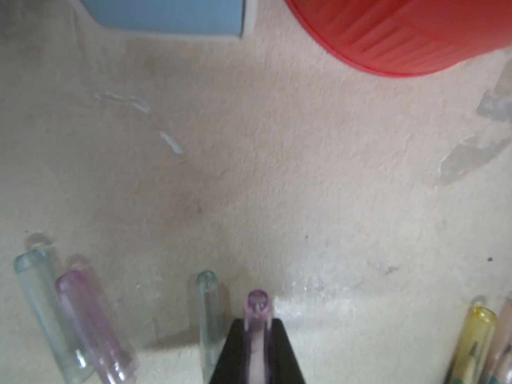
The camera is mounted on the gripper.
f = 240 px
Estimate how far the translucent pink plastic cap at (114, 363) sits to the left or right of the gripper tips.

left by 5.7 cm

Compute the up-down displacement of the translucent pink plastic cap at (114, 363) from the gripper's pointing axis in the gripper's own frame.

down by 0.8 cm

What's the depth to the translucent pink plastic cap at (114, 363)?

9.2 cm

